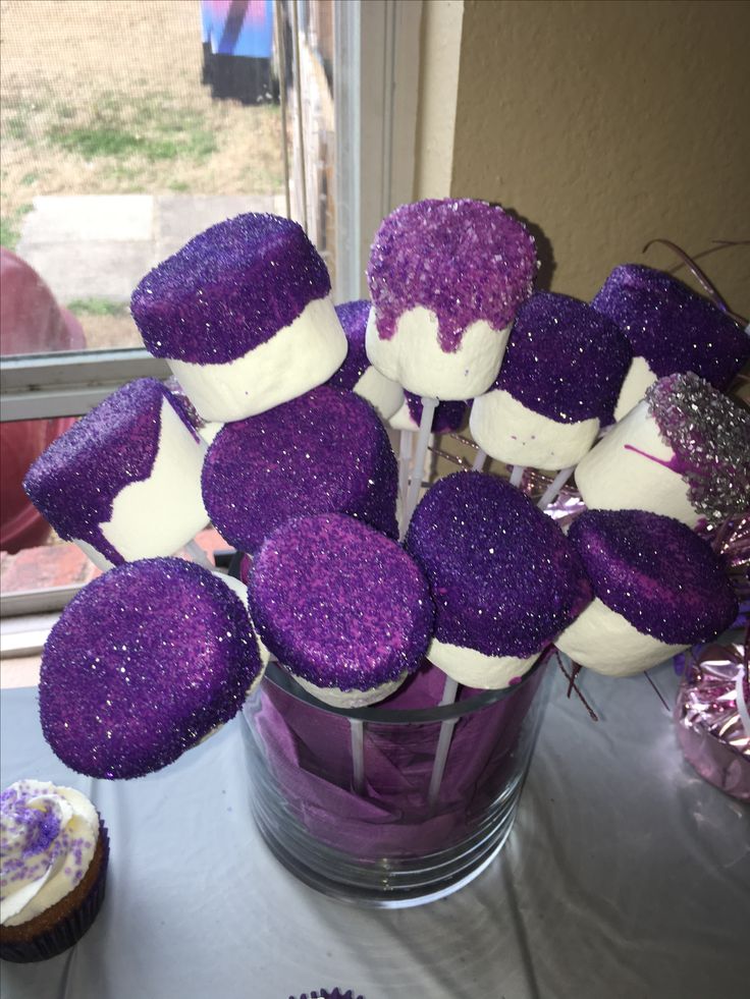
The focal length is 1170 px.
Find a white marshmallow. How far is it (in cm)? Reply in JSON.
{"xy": [267, 369], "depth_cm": 34.7}
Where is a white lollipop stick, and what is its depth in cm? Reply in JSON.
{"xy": [419, 458], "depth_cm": 40.7}
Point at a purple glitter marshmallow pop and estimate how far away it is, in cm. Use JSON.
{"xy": [145, 668], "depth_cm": 32.3}
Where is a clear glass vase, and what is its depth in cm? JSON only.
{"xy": [389, 785], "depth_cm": 41.2}
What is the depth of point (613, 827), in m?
0.487
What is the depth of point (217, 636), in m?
0.326
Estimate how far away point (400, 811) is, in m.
0.417
